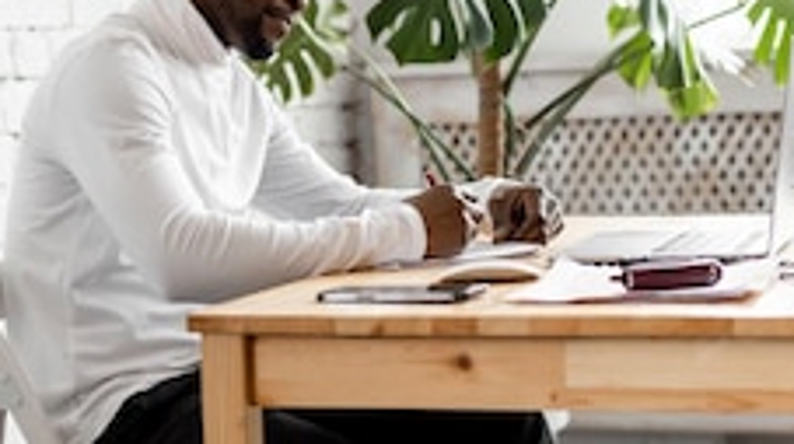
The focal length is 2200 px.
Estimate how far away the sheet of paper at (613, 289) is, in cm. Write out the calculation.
Edges: (534, 283), (776, 281)
Real size parallel to the image plane ≈ 25.2 cm
Size in pixels = √((776 - 534)² + (283 - 281)²) = 242 px
Depth = focal length × real size / size in pixels = 2200 × 25.2 / 242 = 229.1 cm
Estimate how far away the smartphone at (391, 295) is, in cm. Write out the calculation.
Edges: (317, 296), (483, 294)
Real size parallel to the image plane ≈ 17.4 cm
Size in pixels = √((483 - 317)² + (296 - 294)²) = 166 px
Depth = focal length × real size / size in pixels = 2200 × 17.4 / 166 = 230.6 cm
